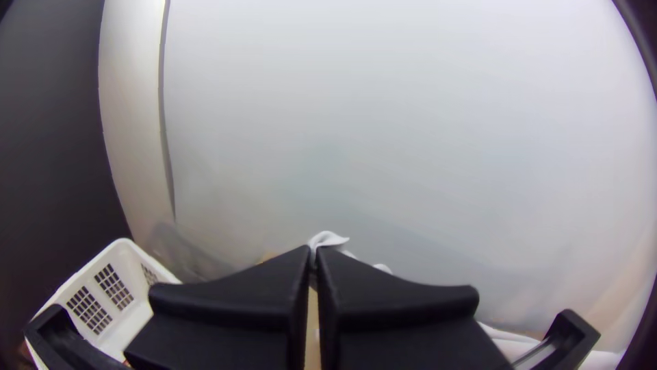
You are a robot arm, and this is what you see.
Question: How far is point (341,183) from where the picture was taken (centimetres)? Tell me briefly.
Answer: The range from the camera to point (341,183) is 48.3 cm.

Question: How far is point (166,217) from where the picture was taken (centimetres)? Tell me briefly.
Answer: The range from the camera to point (166,217) is 82.2 cm.

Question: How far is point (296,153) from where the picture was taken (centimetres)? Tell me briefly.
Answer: The range from the camera to point (296,153) is 48.9 cm.

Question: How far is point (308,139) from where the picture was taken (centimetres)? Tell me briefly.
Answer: The range from the camera to point (308,139) is 46.4 cm.

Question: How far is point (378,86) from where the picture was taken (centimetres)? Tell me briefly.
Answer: The range from the camera to point (378,86) is 37.4 cm.

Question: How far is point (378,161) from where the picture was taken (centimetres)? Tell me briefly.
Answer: The range from the camera to point (378,161) is 43.5 cm.

